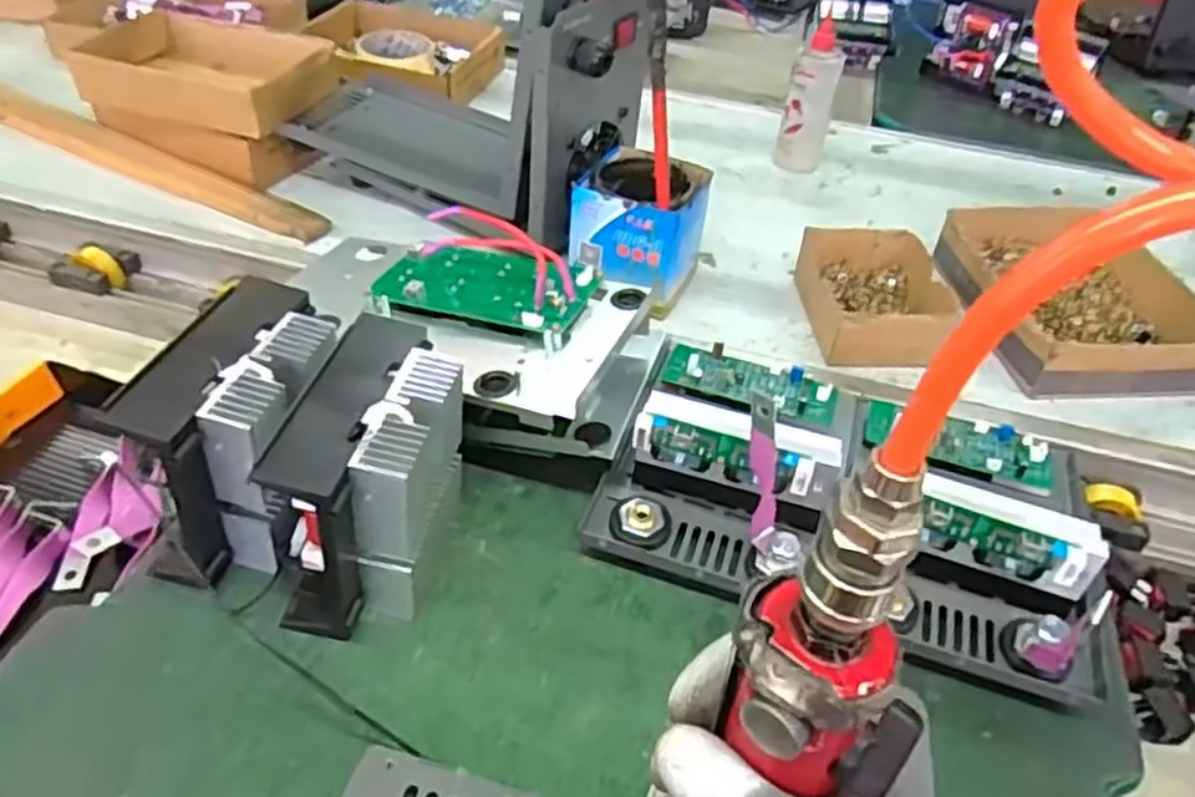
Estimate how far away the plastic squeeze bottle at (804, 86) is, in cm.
93.6
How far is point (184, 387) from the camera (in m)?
0.45
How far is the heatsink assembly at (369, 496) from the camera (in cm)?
48.0
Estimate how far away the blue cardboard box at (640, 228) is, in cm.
74.3
